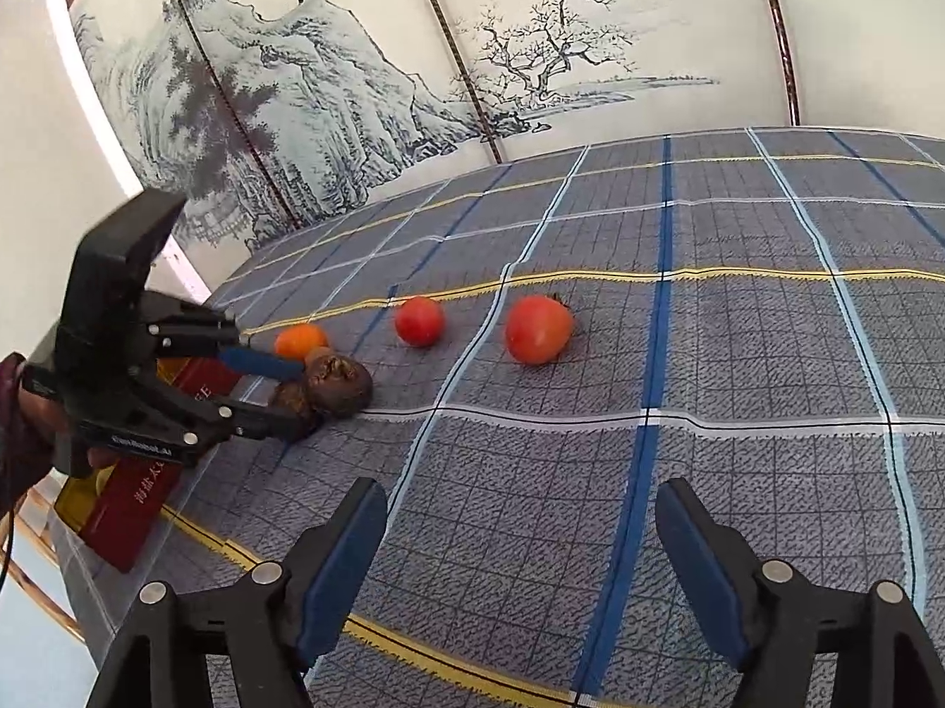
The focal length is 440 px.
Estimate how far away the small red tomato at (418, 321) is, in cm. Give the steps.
Real size ≈ 3.1 cm
Edges: (408, 343), (430, 299)
Apparent size = sqrt((430 - 408)^2 + (343 - 299)^2) = 49 px
Distance = focal length * real size / apparent size = 440 * 3.1 / 49 = 27.8 cm
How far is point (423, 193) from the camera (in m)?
0.580
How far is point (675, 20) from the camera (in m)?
0.430
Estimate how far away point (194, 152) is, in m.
0.720
